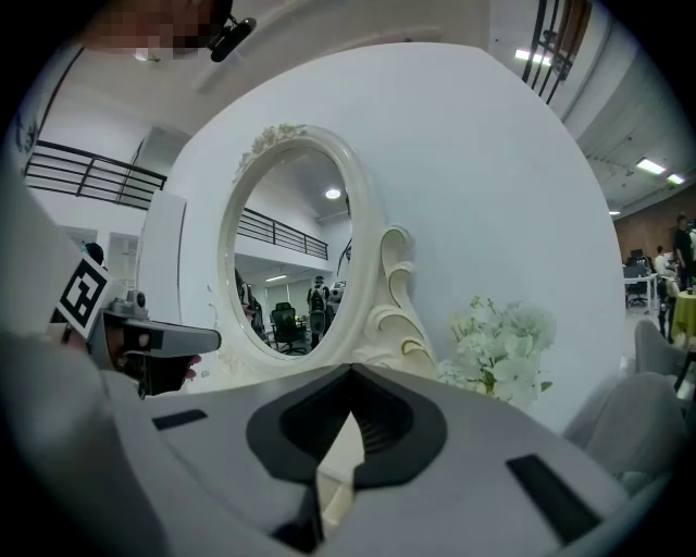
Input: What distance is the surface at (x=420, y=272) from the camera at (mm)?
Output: 253 mm
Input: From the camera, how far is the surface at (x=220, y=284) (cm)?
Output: 43.8 cm
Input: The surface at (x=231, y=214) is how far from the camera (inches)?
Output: 18.0 in
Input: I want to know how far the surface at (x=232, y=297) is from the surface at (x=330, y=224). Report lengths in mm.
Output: 385 mm
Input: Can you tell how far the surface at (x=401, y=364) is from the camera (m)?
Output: 0.234 m
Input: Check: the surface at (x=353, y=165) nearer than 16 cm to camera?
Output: no
